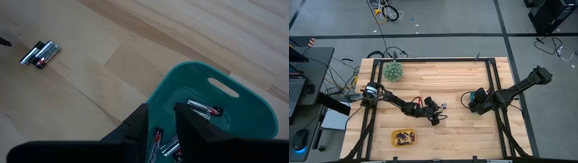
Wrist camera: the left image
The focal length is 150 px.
| the teal tray seen at (244, 115) lateral offset from jaws | Right: 9.2 cm |
| gripper advance to level with the teal tray seen at (244, 115) | 3.4 cm |
